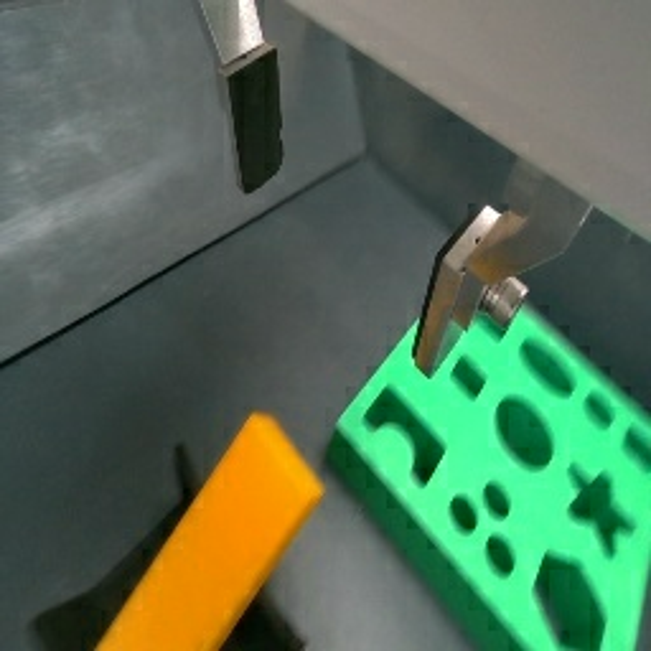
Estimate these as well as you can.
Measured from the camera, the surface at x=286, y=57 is 50.8 centimeters away.
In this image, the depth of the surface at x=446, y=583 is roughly 29.7 centimeters.
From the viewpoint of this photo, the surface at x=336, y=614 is 29.4 centimeters away.
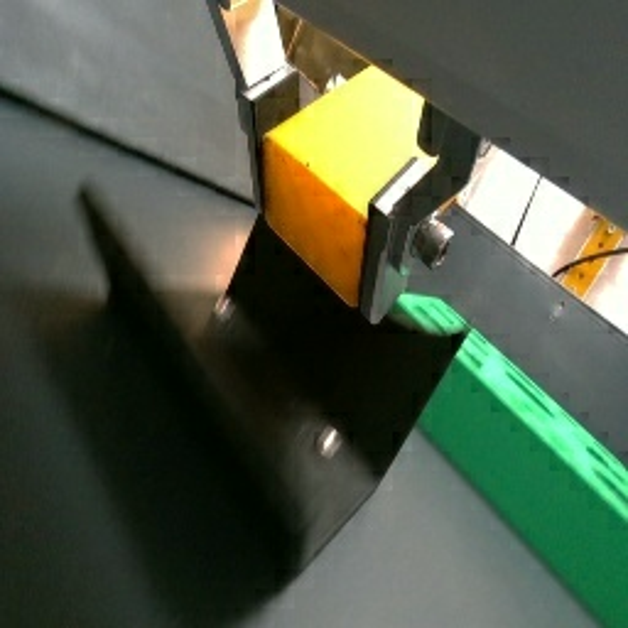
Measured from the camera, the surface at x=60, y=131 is 27.7 centimeters away.
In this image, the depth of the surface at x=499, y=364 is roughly 36.7 centimeters.
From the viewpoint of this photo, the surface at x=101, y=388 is 13.2 centimeters away.
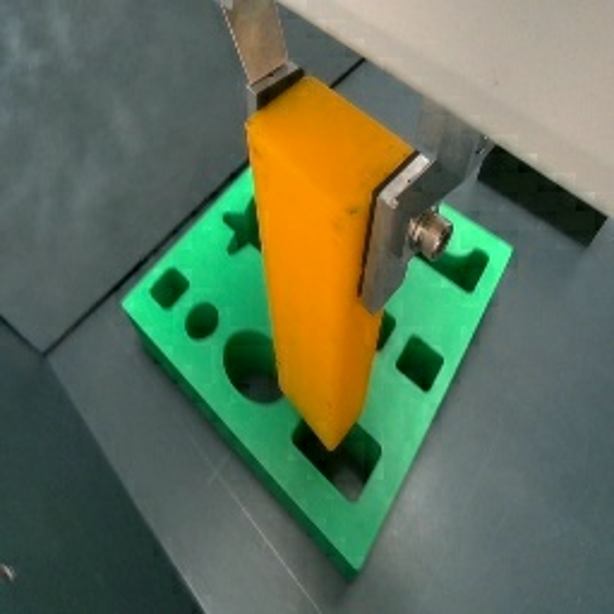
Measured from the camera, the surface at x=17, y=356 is 30.3 centimeters away.
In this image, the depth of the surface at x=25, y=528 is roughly 18.9 centimeters.
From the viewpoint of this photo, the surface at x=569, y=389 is 30.8 centimeters away.
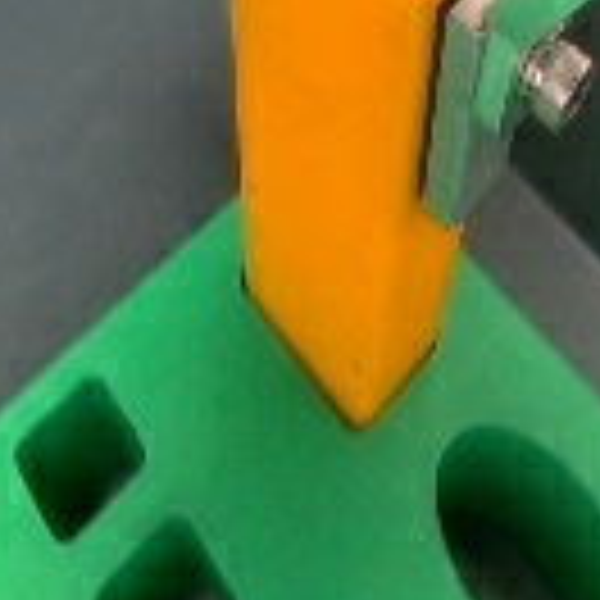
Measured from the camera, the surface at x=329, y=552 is 18.1 centimeters away.
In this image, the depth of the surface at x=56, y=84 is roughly 31.5 centimeters.
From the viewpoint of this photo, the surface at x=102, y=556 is 18.1 centimeters away.
